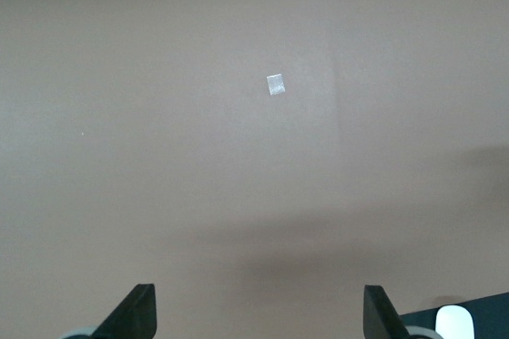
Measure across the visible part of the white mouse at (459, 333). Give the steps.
Actual size ~ 5.5 cm
Opposite edges: (438, 333), (473, 333)
Size in the image = 473 - 438 = 35 px
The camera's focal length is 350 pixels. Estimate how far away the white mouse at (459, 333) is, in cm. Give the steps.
Distance from the camera = focal length * actual size / size in the image = 350 * 5.5 / 35 = 55.0 cm
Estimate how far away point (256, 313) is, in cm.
57.7
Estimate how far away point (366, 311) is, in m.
0.14
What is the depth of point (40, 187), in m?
0.58
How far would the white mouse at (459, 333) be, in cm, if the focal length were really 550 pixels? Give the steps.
Distance from the camera = focal length * actual size / size in the image = 550 * 5.5 / 35 = 86.4 cm
